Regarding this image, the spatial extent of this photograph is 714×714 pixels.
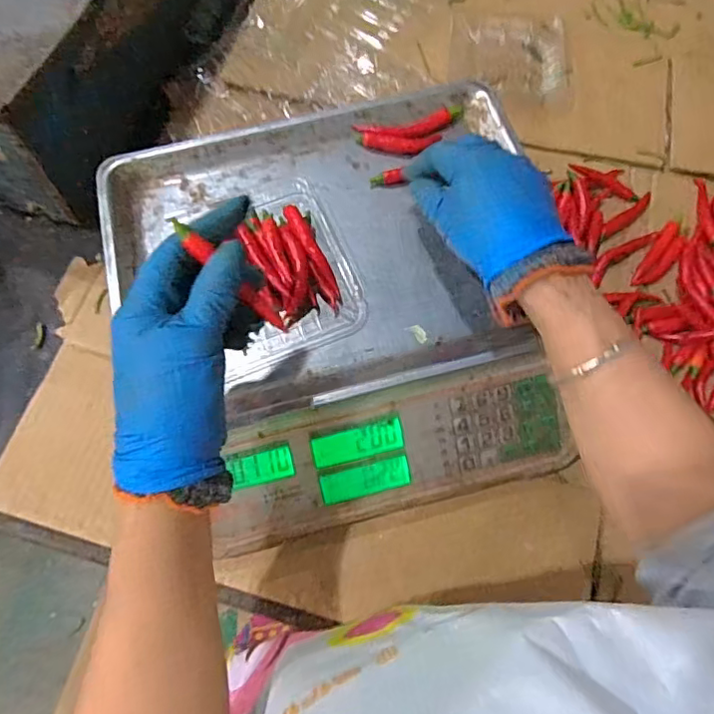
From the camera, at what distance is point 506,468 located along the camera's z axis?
1.561 ft

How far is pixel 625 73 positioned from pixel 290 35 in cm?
37.2

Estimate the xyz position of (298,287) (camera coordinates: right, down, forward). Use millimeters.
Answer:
(-44, -53, 419)

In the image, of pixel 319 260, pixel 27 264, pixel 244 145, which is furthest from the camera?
pixel 27 264

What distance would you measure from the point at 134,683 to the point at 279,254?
26.8cm

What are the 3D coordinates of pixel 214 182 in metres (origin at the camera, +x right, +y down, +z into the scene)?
(-0.120, -0.147, 0.466)

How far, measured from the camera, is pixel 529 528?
1.591ft

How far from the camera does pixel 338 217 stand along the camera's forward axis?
0.458m

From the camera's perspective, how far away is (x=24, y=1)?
455mm

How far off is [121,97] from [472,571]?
0.539 meters

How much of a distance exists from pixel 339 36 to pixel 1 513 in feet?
1.882

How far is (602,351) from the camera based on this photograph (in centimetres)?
34.5

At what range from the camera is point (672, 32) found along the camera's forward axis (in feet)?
2.151

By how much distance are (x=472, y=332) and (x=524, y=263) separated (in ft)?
0.307

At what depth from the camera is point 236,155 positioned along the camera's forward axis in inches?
18.45

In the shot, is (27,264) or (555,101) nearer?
(27,264)

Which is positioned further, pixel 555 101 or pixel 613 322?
pixel 555 101

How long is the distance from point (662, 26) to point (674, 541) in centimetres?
60.8

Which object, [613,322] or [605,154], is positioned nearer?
[613,322]

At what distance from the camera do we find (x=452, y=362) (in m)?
0.424

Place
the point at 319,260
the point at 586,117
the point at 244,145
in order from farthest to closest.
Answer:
the point at 586,117 → the point at 244,145 → the point at 319,260

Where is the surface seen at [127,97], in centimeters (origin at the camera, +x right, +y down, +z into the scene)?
(-23.4, -26.6, 55.3)

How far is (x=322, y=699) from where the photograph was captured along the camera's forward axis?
10.41 inches
